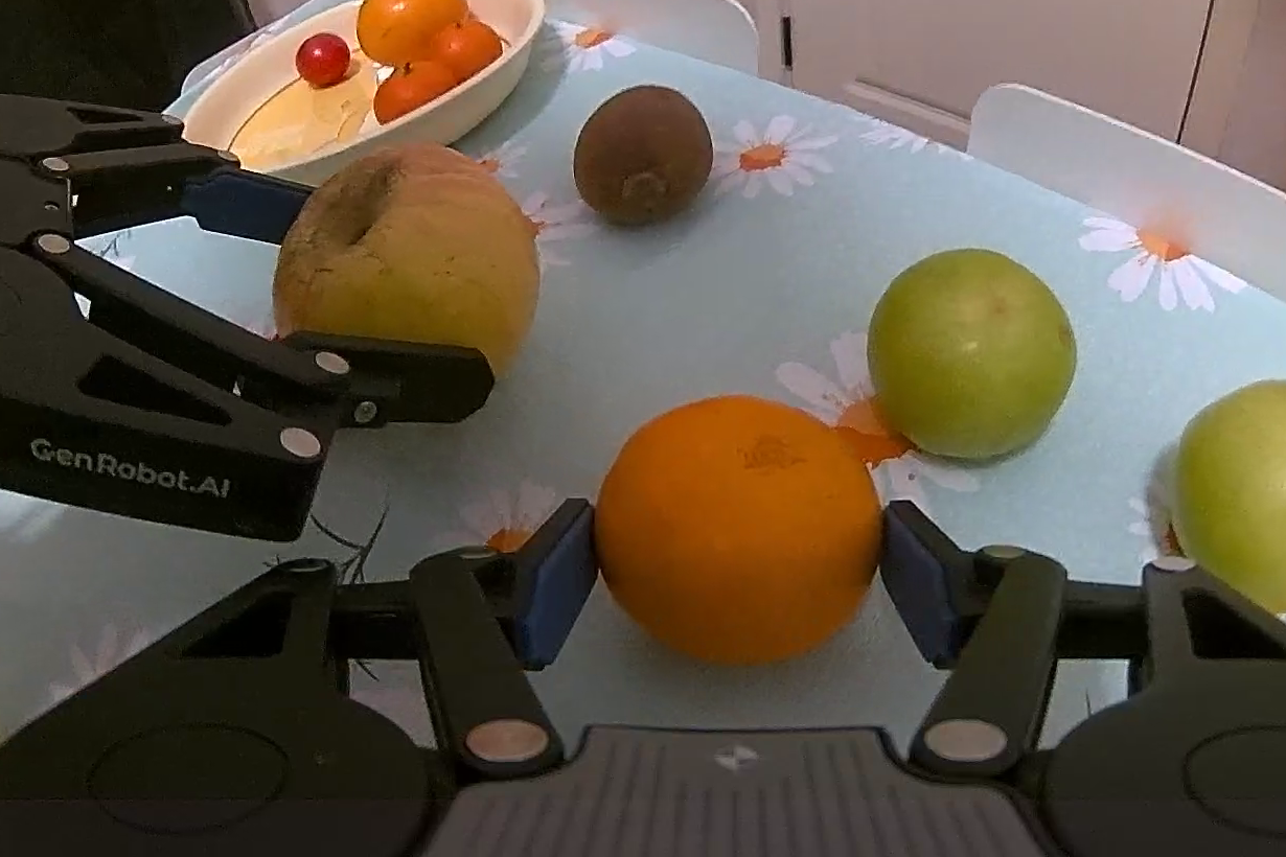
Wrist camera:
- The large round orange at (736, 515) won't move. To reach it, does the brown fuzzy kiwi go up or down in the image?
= down
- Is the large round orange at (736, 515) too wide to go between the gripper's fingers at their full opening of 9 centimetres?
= no
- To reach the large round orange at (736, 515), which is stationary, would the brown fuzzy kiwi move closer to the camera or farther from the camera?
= closer
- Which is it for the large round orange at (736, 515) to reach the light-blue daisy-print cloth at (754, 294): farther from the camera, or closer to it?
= farther
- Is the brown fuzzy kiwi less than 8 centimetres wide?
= yes
